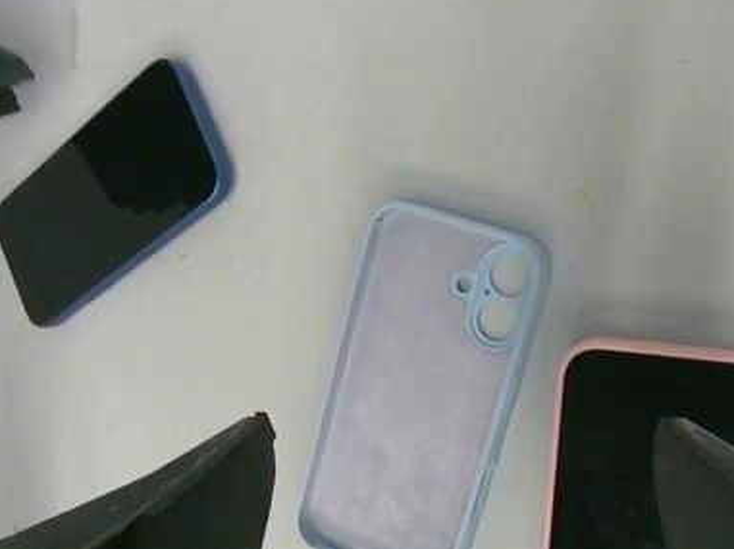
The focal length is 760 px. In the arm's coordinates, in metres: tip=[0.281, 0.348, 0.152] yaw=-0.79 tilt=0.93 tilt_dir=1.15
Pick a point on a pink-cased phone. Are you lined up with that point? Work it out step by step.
Pink-cased phone: pixel (646, 347)
Spot straight below the gripper: (622, 388)
Offset right in the image ~ 0.008 m
Offset up in the image ~ 0.013 m
Image right, in the arm's axes = (cos(yaw), sin(yaw)) = (cos(-0.79), sin(-0.79)) = (0.704, -0.710)
Image up, in the arm's axes = (-sin(yaw), cos(yaw)) = (0.710, 0.704)
Move = offset right * image right + offset up * image up = 0.008 * (0.704, -0.710) + 0.013 * (0.710, 0.704) = (0.015, 0.003) m
New position = tip + move = (0.281, 0.348) + (0.015, 0.003) = (0.296, 0.351) m
Distance to move = sqrt(0.015**2 + 0.003**2) = 0.015 m
Lined up (within 0.02 m)? 0.015 < 0.02, so yes
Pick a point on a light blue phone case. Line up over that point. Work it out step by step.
Light blue phone case: pixel (432, 355)
Spot straight below the gripper: (622, 388)
Offset right in the image ~ -0.079 m
Offset up in the image ~ 0.010 m
Image right, in the arm's axes = (cos(yaw), sin(yaw)) = (cos(-0.79), sin(-0.79)) = (0.704, -0.710)
Image up, in the arm's axes = (-sin(yaw), cos(yaw)) = (0.710, 0.704)
Move = offset right * image right + offset up * image up = -0.079 * (0.704, -0.710) + 0.010 * (0.710, 0.704) = (-0.049, 0.063) m
New position = tip + move = (0.281, 0.348) + (-0.049, 0.063) = (0.232, 0.411) m
Distance to move = sqrt((-0.049)**2 + 0.063**2) = 0.080 m
Lined up already (within 0.02 m)? 0.080 >= 0.02, so no
